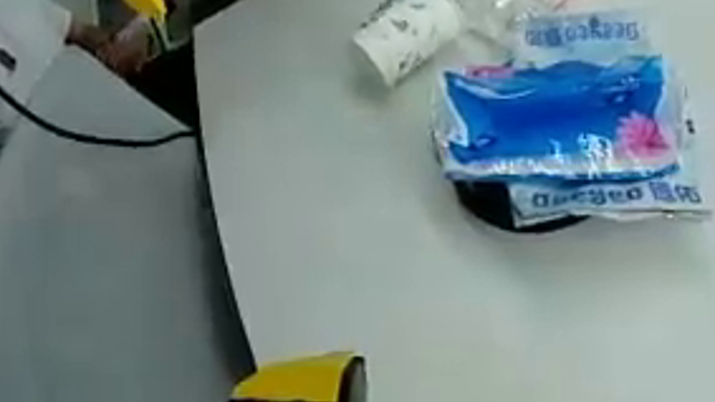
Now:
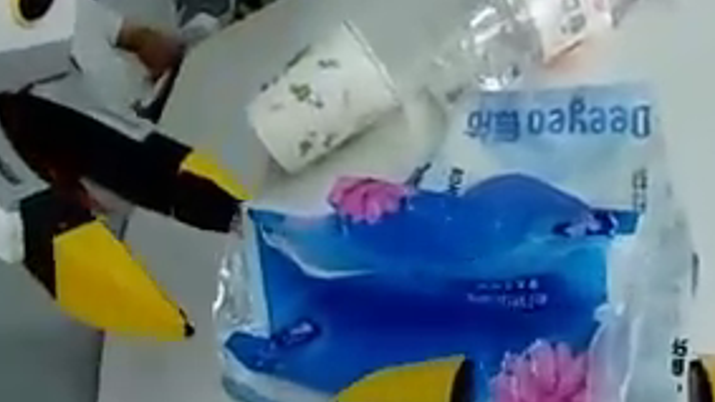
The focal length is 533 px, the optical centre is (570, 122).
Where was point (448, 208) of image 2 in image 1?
[545, 74]
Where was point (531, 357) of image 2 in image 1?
[631, 118]
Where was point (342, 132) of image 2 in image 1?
[425, 55]
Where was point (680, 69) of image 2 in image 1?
[641, 7]
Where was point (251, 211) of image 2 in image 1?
[442, 75]
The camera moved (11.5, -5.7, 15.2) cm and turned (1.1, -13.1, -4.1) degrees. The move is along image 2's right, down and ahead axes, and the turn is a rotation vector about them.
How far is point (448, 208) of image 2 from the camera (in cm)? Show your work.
Match in image 1: (545, 74)
Lens distortion: small
Corrected for the turn = (545, 74) rotated by (-1.1, 13.1, 4.1) degrees = (671, 86)
Shift in x = 671 - 448 = 223 px
Pixels from centre = 671 - 570 = 101 px
Depth = (focal length × move right - pixels from centre × move ahead) / shift = (533 × 11.5 - 101 × 15.2) / 223 = (6129.5 - 1535.2) / 223 = 4594.3 / 223 = 20.6 cm
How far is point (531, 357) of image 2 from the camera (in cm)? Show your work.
Match in image 1: (631, 118)
Lens distortion: too large to triangulate
Depth by eye ≈ 13.9 cm
